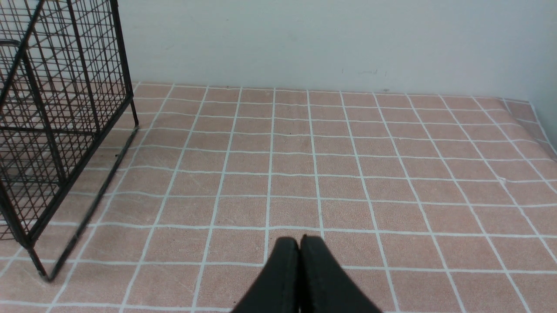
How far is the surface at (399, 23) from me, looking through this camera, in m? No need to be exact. That's 0.53m.
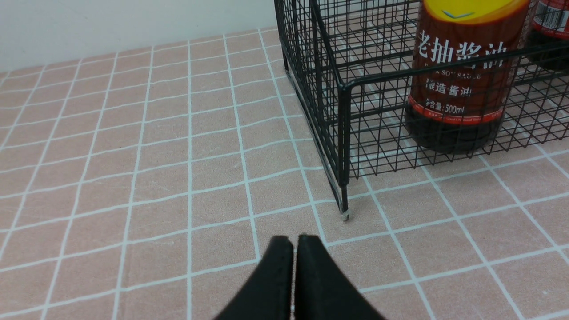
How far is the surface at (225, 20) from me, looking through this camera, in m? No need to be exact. That's 0.57m.
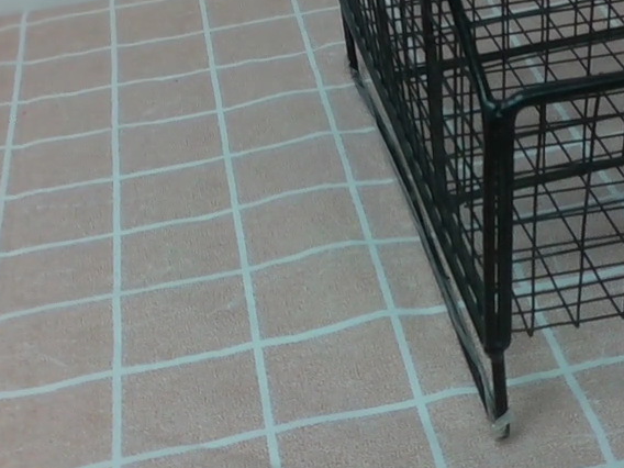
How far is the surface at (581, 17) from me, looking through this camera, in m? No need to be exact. That's 0.51m.
